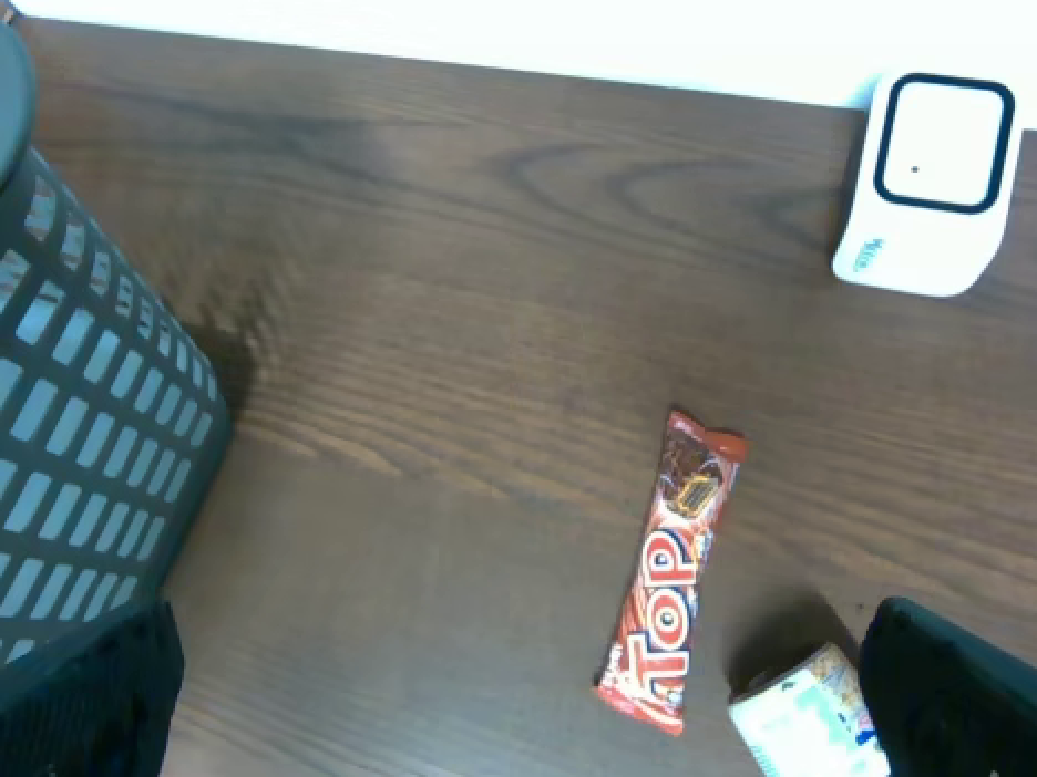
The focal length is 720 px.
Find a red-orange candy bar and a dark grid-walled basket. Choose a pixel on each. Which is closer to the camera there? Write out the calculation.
Red-orange candy bar: pixel (703, 452), depth ≈ 44.6 cm
Dark grid-walled basket: pixel (14, 417), depth ≈ 29.4 cm
Compare the depths: 29.4 < 44.6
Closer: dark grid-walled basket
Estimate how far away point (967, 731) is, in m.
0.077
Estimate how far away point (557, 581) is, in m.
0.440
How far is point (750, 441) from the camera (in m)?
0.459
